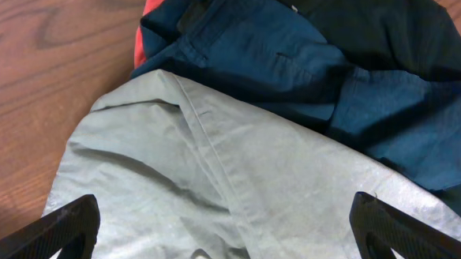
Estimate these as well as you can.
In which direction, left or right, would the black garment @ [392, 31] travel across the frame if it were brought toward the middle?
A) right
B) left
B)

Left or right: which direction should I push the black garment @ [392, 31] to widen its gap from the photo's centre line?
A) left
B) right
B)

